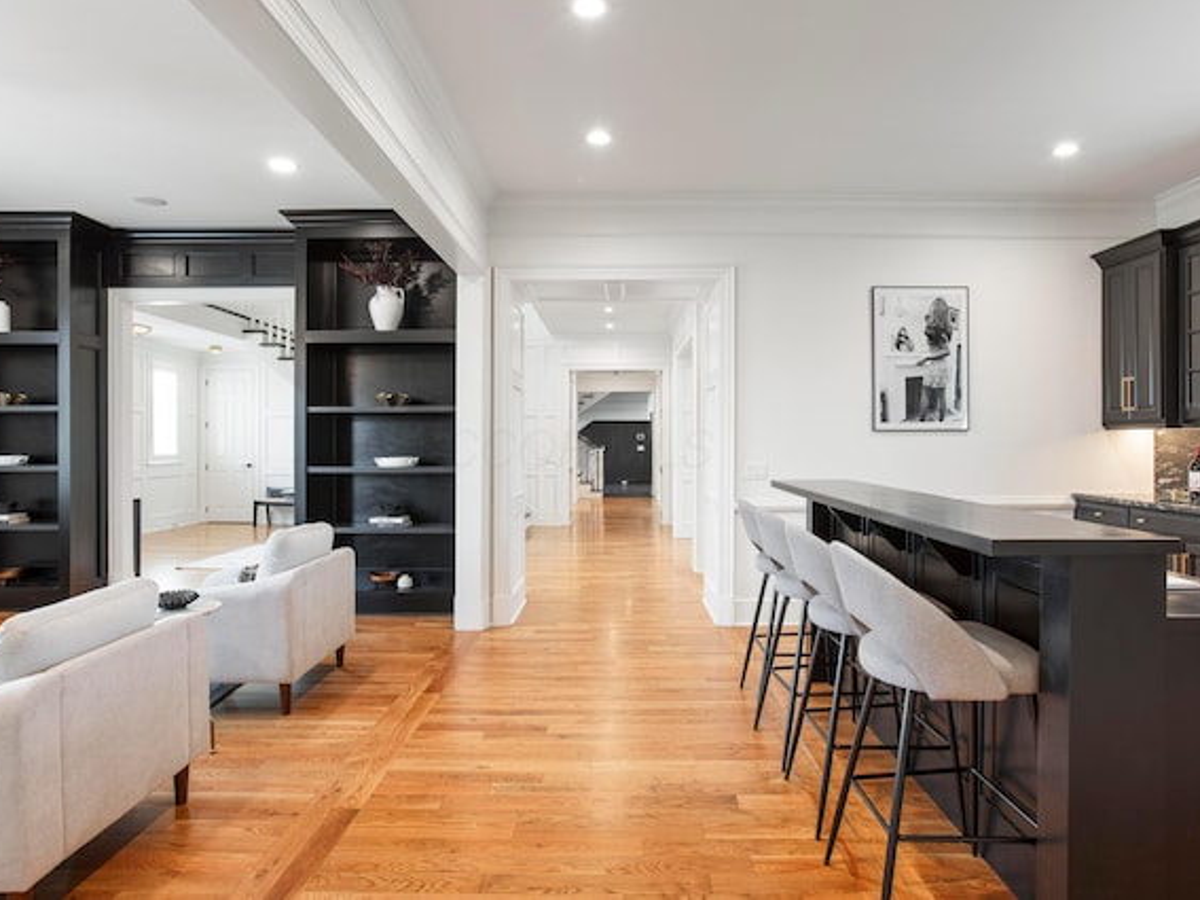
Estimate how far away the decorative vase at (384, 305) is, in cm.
494.1
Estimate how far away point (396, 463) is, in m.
4.99
